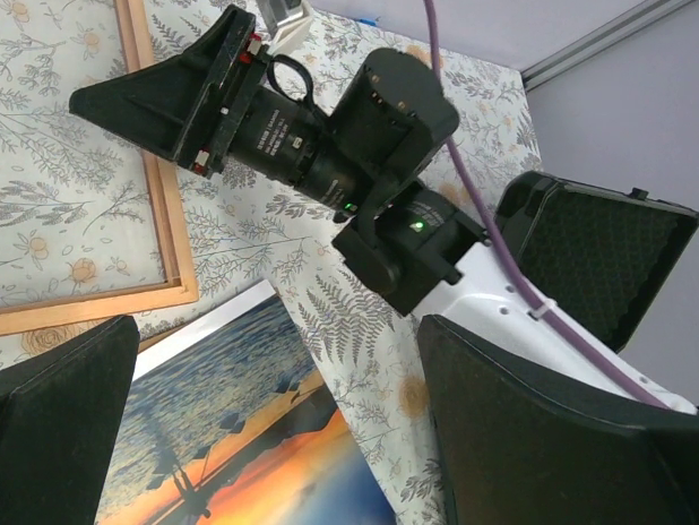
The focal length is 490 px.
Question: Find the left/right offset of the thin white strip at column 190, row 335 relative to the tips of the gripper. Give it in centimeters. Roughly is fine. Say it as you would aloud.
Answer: Left by eight centimetres

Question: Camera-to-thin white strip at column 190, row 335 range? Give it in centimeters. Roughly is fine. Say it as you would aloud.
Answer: Forty-one centimetres

